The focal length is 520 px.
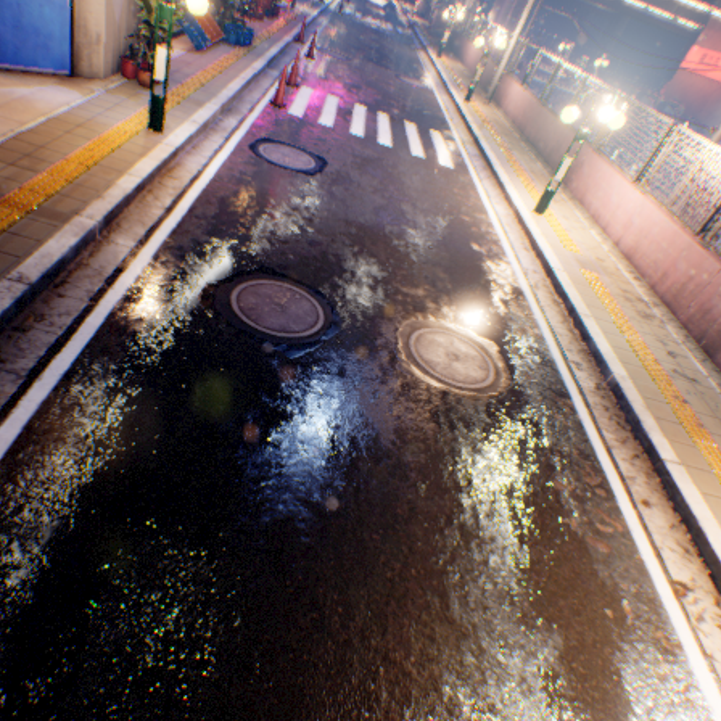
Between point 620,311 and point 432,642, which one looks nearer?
point 432,642

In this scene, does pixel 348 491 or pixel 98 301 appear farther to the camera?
pixel 98 301

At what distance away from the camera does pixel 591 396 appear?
631 centimetres

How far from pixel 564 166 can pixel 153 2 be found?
803 cm

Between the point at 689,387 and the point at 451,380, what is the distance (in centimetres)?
348

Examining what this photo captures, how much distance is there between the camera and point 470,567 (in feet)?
12.7

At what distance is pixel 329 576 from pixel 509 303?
17.4ft

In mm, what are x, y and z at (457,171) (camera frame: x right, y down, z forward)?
(2261, -4463, 12334)

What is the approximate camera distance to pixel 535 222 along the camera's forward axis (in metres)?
10.3

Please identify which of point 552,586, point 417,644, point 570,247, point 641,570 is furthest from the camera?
point 570,247

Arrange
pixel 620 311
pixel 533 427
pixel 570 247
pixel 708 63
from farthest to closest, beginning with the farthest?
pixel 708 63 > pixel 570 247 > pixel 620 311 > pixel 533 427

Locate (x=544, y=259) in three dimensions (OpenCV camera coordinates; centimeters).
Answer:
(311, -171, 898)

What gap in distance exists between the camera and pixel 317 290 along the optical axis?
617 cm

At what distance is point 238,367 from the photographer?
4685 millimetres

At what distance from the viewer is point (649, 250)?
9578 mm

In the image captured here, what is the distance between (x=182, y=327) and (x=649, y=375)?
5713mm

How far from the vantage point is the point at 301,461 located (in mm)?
4097

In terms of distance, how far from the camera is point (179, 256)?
18.9 feet

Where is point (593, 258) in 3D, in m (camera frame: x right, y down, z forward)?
(4.24, -1.88, 9.75)

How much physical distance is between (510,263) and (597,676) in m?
6.58

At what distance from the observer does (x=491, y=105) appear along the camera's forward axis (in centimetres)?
2057

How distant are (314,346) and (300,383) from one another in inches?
24.7
